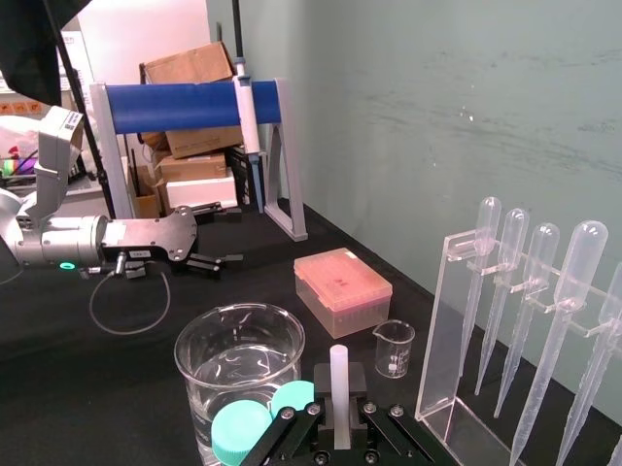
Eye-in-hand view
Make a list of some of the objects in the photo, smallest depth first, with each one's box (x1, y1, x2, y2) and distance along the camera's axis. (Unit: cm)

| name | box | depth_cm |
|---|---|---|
| plastic transfer pipette | [509, 220, 608, 466] | 19.6 |
| turquoise cap | [211, 400, 272, 466] | 21.0 |
| plastic transfer pipette | [494, 223, 560, 417] | 21.6 |
| plastic transfer pipette | [556, 263, 622, 466] | 22.0 |
| turquoise cap | [270, 381, 314, 418] | 23.1 |
| plastic transfer pipette | [475, 208, 529, 395] | 23.8 |
| plastic transfer pipette | [459, 197, 501, 377] | 25.6 |
| small glass beaker | [174, 303, 305, 466] | 32.6 |
| clear acrylic rack | [415, 230, 614, 466] | 34.9 |
| small glass beaker | [373, 319, 415, 379] | 41.7 |
| pink plastic box | [294, 249, 393, 339] | 45.2 |
| cardboard box | [145, 42, 243, 158] | 171.8 |
| white box | [166, 168, 237, 208] | 179.1 |
| cardboard box | [156, 153, 226, 183] | 181.2 |

